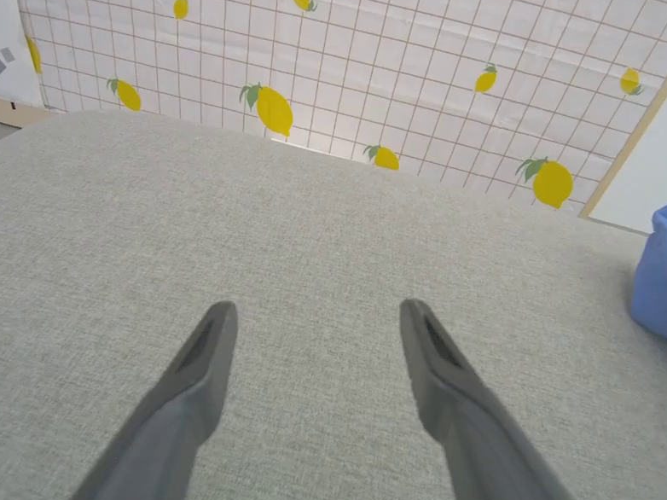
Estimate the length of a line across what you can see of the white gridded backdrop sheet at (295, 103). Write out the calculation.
True span ≈ 124.4 cm
Opposite edges: (46, 103), (649, 103)
Span in pixels = 649 - 46 = 603 px
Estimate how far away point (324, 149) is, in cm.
88.6
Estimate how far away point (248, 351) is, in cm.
19.0
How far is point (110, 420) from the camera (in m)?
0.16
